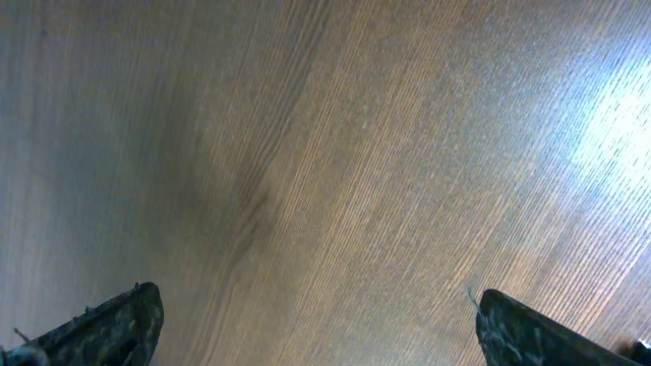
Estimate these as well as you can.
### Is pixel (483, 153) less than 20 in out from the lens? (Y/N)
Y.

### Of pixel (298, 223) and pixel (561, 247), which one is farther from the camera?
pixel (298, 223)

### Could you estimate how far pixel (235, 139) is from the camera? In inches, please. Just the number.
12.7

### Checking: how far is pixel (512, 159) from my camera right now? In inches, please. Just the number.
10.0

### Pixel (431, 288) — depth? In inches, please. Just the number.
11.3

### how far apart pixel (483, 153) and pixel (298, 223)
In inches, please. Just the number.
6.8

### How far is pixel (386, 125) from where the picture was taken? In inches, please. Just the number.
11.0

